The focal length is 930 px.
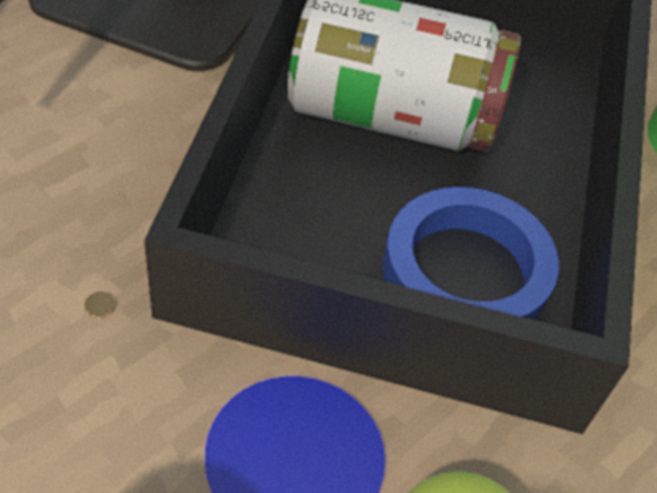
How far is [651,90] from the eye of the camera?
0.73 m

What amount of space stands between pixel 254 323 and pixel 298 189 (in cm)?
12.7

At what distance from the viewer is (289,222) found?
1.986ft

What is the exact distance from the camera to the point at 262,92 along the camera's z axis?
0.64m

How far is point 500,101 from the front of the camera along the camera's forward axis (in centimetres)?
59.8

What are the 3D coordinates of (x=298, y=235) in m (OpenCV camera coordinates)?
(-0.019, -0.007, 0.599)

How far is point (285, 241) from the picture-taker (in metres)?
0.59

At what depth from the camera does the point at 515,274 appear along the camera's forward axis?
0.60 meters

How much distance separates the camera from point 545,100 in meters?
0.70

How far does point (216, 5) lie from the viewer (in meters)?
0.73

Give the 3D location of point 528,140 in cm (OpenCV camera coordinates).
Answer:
(14.3, -7.6, 67.4)

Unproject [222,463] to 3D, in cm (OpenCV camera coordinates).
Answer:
(-5.7, 11.7, 49.5)

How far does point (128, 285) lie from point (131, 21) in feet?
0.79

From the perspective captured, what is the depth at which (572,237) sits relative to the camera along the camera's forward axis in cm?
62.1
